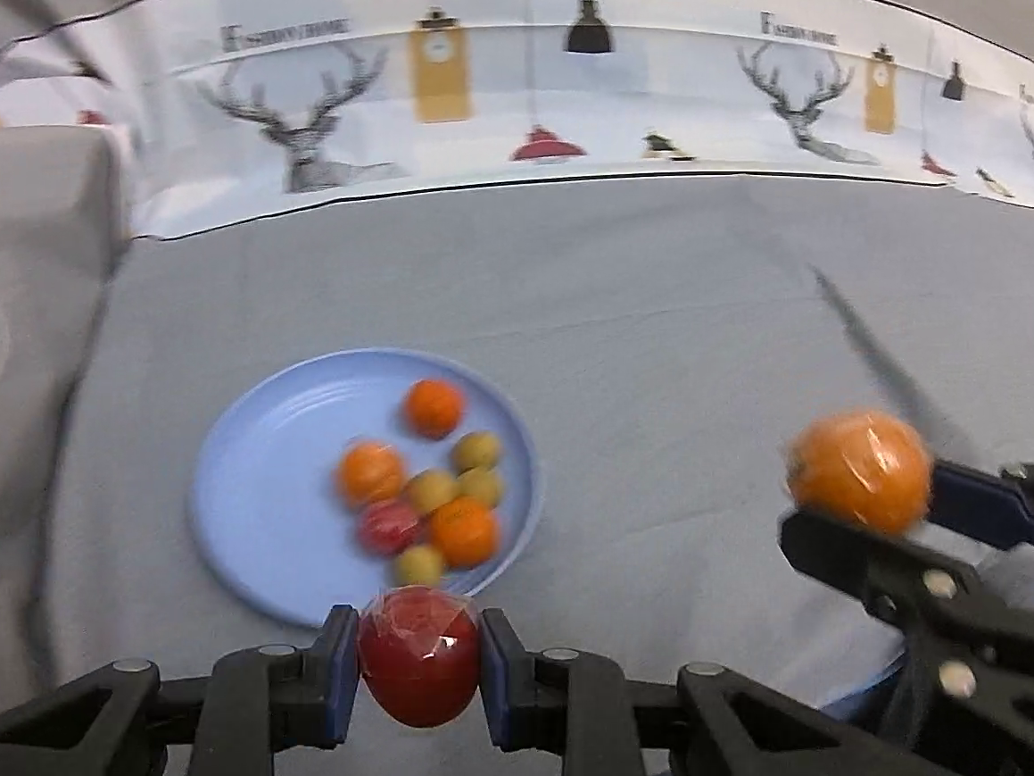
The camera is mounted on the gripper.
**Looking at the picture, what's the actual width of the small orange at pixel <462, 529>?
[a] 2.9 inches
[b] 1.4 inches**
[b] 1.4 inches

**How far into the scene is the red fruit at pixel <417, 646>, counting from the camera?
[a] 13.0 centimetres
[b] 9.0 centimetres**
[a] 13.0 centimetres

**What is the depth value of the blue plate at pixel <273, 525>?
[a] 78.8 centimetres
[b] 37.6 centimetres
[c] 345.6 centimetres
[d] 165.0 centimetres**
[b] 37.6 centimetres

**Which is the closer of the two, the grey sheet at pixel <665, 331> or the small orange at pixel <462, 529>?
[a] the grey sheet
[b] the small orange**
[b] the small orange

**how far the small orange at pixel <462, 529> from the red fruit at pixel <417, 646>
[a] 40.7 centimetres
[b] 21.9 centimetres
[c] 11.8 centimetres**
[b] 21.9 centimetres

